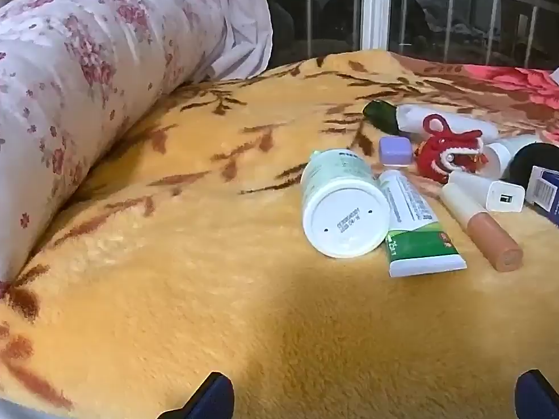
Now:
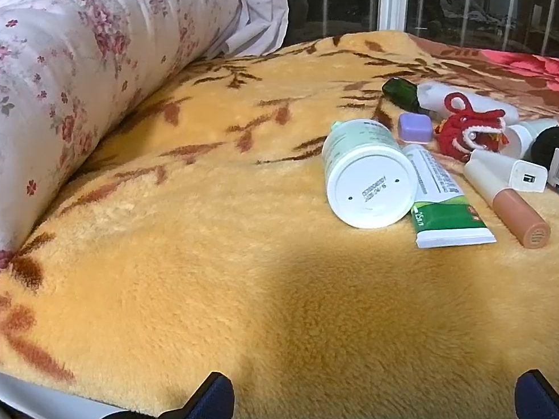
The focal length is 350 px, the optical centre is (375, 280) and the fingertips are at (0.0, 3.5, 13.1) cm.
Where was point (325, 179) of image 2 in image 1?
[301, 212]
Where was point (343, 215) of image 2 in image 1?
[320, 247]
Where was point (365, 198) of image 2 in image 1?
[340, 229]
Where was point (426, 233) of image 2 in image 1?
[399, 262]
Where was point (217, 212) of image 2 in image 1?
[202, 244]
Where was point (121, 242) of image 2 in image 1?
[112, 275]
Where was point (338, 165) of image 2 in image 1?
[313, 199]
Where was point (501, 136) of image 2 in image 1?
[480, 156]
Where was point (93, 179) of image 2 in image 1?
[84, 209]
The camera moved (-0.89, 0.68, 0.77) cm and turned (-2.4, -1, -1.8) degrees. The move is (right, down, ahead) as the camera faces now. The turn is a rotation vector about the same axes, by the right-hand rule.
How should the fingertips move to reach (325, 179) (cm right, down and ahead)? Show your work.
In image 1: (301, 212)
Lens distortion: too large to triangulate
Depth ≈ 21.6 cm
Right of the camera ≈ -3.2 cm
Down from the camera ≈ -6.5 cm
From the fingertips = (right, down, depth) − fingertips = (-3.2, -6.5, 21.6) − (0.0, 3.5, 13.1) = (-3.2, -10.0, 8.5) cm
If I closed now, would that point be between the fingertips? no
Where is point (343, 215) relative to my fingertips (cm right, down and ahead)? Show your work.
In image 1: (320, 247)
Lens distortion: small
Corrected for the turn = (320, 247) rotated by (2.4, 1, 1.8) degrees = (327, 231)
Disparity in x = 327 − 343 = -16 px
Pixels from centre = 327 − 375 = -48 px
Depth = (focal length × move right − pixels from centre × move ahead) / disparity = (350 × (-0.89) − (-48) × 0.77) / (-16) = (-311.5 − (-36.96)) / (-16) = -274.54 / (-16) = 17.2 cm
Right of the camera = (x − centre x) × depth / focal length = (343 − 375) × 17.2 / 350 = -1.6 cm
Down from the camera = (y − centre y) × depth / focal length = (215 − 280) × 17.2 / 350 = -3.2 cm
From the fingertips = (right, down, depth) − fingertips = (-1.6, -3.2, 17.2) − (0.0, 3.5, 13.1) = (-1.6, -6.7, 4.1) cm
If I closed now, would that point be between the fingertips? no
